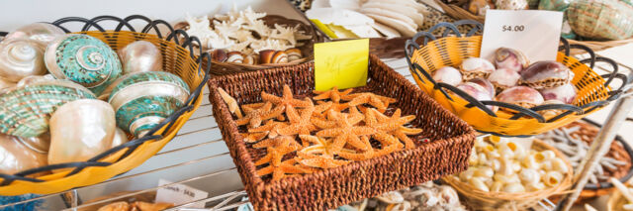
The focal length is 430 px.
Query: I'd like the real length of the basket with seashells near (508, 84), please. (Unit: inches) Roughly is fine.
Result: about 10in
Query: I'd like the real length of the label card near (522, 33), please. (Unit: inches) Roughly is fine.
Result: about 4in
